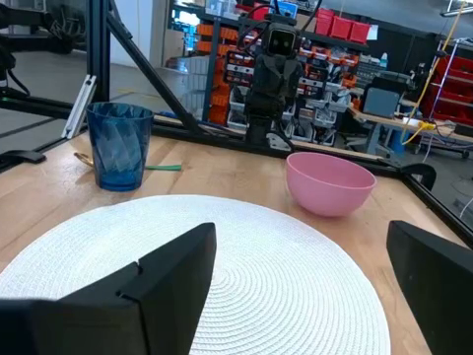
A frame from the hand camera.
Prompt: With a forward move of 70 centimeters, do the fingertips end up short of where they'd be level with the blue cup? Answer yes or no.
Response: No.

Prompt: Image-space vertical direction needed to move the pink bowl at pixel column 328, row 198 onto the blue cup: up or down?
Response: Up.

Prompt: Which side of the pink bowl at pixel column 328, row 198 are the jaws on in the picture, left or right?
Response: Left.

